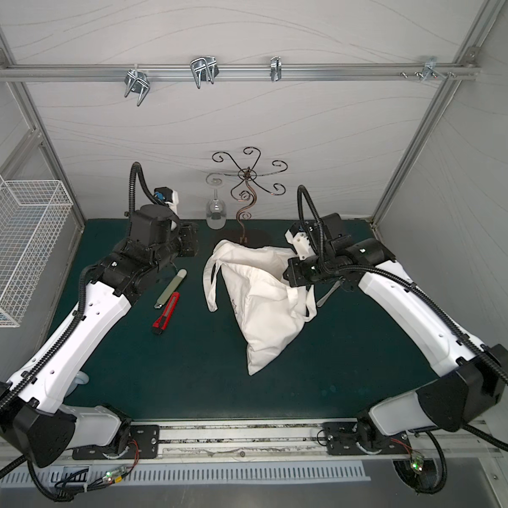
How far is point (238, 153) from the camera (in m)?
0.974
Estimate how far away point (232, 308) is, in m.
0.836
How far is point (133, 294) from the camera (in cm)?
48.3
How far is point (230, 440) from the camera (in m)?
0.768
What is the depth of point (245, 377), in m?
0.862
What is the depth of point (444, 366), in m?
0.437
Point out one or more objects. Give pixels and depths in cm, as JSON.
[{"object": "clear wine glass", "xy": [214, 211], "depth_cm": 96.7}, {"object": "copper wire glass stand", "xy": [246, 187], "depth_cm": 95.6}]
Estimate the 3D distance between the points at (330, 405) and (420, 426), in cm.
29.9
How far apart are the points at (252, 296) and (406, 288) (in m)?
0.345
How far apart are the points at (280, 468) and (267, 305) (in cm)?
37.6
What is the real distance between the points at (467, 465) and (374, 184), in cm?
86.7
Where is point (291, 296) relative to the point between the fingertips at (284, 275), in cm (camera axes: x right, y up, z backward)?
-0.2, -4.2, 7.6
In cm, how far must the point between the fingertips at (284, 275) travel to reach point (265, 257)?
9.3
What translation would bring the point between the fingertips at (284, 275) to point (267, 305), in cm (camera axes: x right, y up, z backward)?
-3.8, -8.6, -4.5
